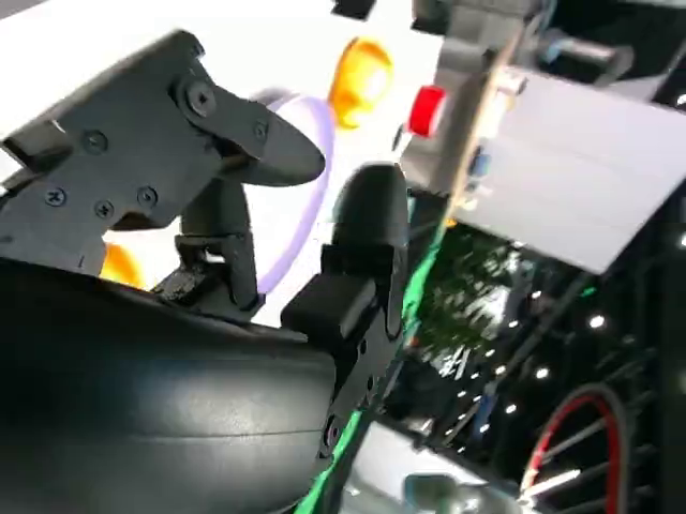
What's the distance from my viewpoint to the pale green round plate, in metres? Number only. not visible
